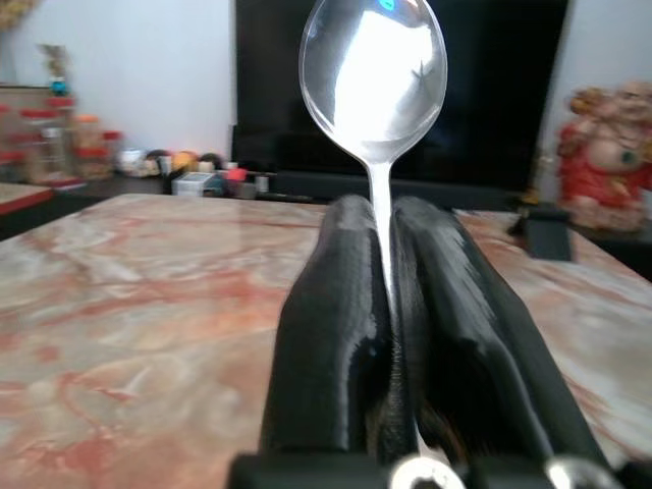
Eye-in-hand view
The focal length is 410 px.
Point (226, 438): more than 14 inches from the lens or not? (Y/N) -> N
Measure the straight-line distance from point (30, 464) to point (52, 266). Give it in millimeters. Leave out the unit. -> 294
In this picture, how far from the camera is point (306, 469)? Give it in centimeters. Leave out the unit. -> 5.5
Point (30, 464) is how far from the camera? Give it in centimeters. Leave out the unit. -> 22.6
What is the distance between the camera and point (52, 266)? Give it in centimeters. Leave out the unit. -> 46.4
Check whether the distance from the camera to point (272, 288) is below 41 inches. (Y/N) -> Y
